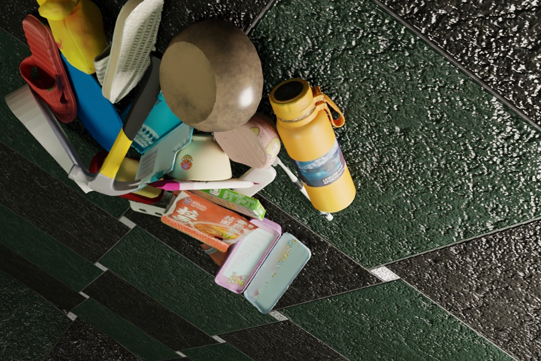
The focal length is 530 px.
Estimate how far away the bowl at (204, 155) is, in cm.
97.0
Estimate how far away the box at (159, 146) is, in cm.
98.9
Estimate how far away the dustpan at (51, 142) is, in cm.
110.4
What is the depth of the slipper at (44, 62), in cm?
101.3
